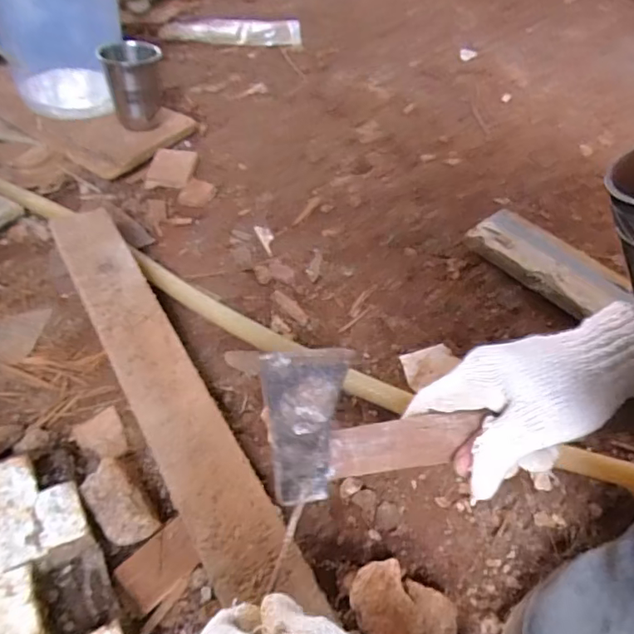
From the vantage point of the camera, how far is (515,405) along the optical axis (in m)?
0.33

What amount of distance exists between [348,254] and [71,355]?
302mm

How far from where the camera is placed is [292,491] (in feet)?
1.09

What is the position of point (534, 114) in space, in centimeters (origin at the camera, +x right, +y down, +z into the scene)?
(34.0, -31.7, 82.1)

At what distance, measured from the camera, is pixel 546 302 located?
56.0cm

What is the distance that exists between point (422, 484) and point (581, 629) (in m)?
0.14

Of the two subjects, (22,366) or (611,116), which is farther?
(611,116)

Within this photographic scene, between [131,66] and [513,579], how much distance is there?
66.8 cm

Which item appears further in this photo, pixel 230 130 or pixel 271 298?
pixel 230 130

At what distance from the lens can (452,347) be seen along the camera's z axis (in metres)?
0.52

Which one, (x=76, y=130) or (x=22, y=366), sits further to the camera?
(x=76, y=130)

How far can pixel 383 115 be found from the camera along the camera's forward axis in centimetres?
76.5

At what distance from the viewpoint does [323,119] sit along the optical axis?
766 mm

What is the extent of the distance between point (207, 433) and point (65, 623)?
142mm

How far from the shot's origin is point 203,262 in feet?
1.87

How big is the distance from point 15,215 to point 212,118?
306 mm

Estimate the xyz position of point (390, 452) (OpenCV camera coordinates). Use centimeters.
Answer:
(4.8, 8.9, 34.4)

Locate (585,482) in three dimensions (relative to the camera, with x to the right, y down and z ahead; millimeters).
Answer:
(226, 139, 442)

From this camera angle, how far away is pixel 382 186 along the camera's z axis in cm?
67.4

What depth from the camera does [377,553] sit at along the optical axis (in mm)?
385

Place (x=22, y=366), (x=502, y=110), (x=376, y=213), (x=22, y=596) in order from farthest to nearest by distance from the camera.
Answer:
(x=502, y=110)
(x=376, y=213)
(x=22, y=366)
(x=22, y=596)

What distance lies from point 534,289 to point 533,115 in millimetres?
396

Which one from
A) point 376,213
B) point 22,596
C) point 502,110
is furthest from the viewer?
point 502,110
